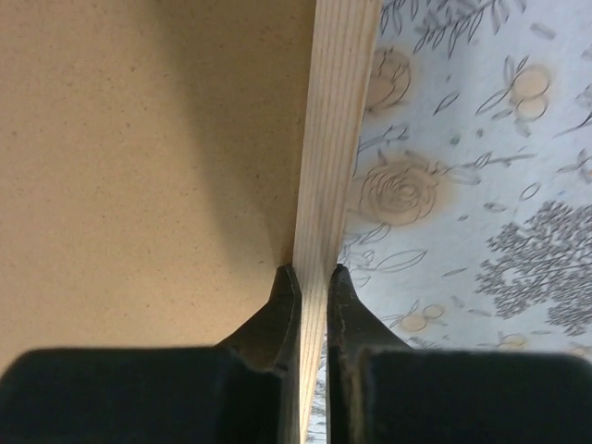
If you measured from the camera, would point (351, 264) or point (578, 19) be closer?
point (578, 19)

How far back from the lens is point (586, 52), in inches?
approximately 4.2 inches

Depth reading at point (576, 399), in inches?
approximately 1.2 inches

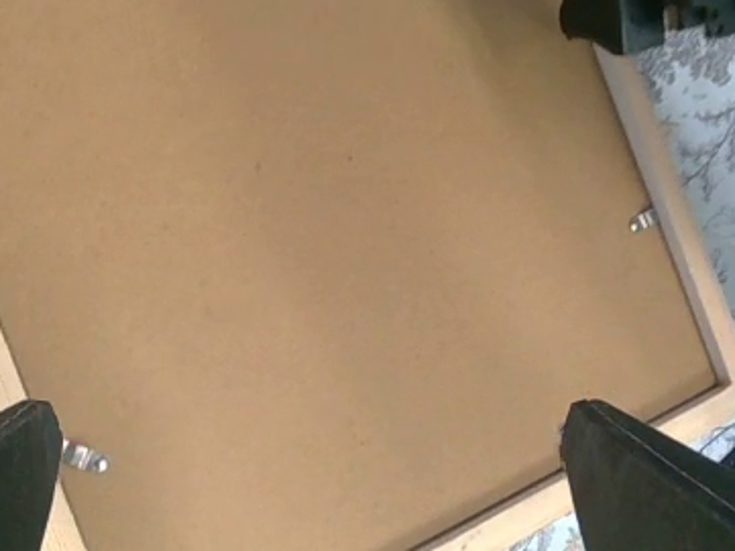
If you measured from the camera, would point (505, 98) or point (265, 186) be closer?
point (265, 186)

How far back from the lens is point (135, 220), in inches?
approximately 13.7 inches

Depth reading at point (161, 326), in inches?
approximately 13.6 inches

